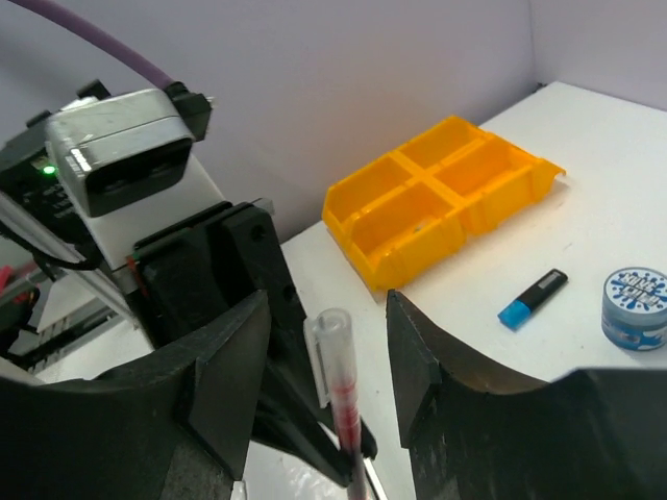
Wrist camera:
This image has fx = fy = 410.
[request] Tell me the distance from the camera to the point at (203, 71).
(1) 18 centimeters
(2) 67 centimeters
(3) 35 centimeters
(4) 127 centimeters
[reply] (2) 67 centimeters
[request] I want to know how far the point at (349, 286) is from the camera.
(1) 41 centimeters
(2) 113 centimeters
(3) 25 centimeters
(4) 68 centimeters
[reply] (4) 68 centimeters
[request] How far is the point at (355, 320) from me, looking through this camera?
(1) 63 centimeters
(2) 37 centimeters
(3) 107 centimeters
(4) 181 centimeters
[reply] (1) 63 centimeters
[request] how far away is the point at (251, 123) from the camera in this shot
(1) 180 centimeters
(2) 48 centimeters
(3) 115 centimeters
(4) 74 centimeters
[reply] (4) 74 centimeters
